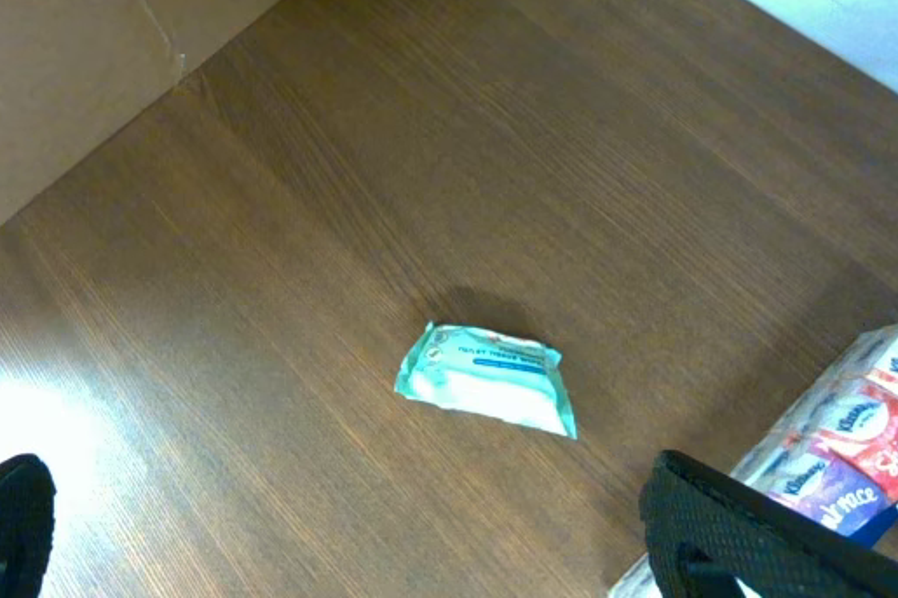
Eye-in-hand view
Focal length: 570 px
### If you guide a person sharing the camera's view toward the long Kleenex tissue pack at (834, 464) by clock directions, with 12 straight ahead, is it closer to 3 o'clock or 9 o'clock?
3 o'clock

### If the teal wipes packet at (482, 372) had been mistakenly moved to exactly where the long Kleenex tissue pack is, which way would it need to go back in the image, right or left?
Left

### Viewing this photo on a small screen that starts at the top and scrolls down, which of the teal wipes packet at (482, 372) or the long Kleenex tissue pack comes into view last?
The long Kleenex tissue pack

